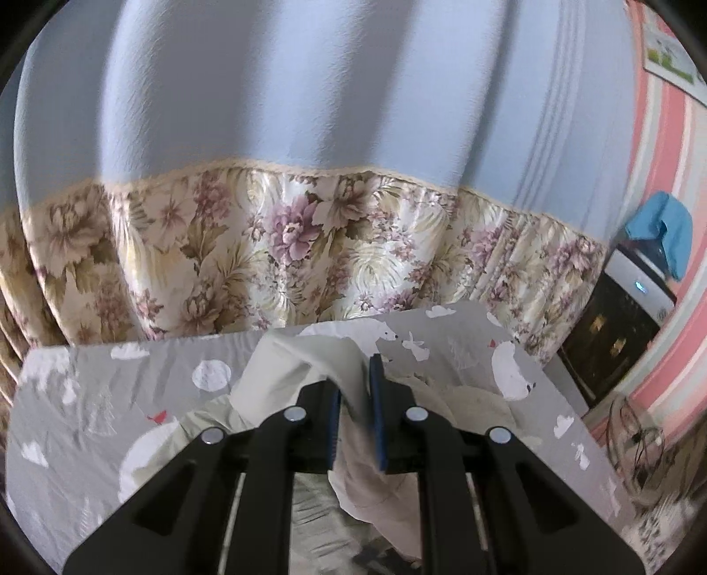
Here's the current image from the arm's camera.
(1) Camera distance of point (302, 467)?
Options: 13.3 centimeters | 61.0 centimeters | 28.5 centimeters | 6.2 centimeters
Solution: 6.2 centimeters
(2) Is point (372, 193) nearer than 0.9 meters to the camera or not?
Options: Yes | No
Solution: Yes
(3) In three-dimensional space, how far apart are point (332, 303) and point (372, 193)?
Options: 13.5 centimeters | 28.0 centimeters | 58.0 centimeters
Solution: 28.0 centimeters
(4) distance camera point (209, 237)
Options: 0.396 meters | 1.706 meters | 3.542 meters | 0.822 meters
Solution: 0.396 meters
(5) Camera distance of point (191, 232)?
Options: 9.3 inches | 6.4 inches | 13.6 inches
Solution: 13.6 inches
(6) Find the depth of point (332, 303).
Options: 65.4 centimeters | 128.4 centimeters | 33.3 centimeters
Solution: 65.4 centimeters
